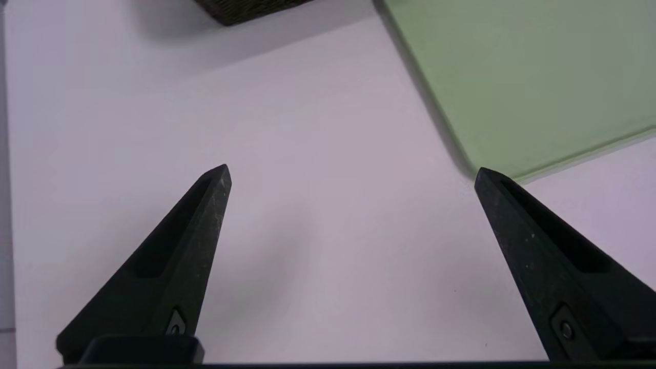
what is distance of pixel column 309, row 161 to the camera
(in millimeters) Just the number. 314
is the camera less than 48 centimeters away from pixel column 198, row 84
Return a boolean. true
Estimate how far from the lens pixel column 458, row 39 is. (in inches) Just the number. 13.3
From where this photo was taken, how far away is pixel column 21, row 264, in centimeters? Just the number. 30.8
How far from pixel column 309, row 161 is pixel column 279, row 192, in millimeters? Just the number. 41
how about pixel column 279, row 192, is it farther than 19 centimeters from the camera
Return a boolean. true
